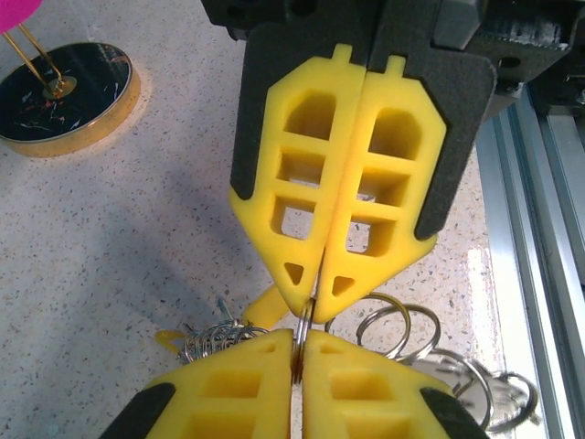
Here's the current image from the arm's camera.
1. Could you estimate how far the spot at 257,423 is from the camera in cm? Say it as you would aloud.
Five centimetres
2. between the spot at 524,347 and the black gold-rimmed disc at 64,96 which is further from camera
The black gold-rimmed disc at 64,96
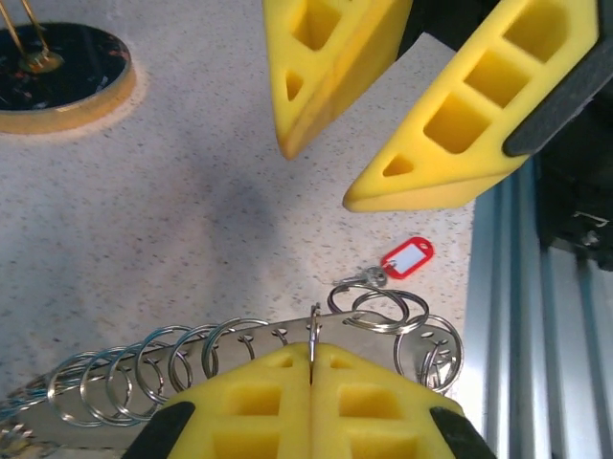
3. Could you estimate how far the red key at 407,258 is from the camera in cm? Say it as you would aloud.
Twenty-eight centimetres
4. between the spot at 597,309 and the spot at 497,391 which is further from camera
The spot at 597,309
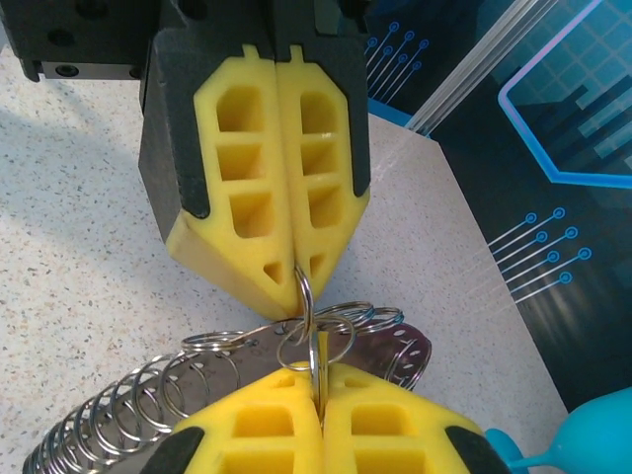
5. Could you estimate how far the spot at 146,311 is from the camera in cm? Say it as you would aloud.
Thirty-one centimetres
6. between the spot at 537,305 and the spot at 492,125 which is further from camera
The spot at 492,125
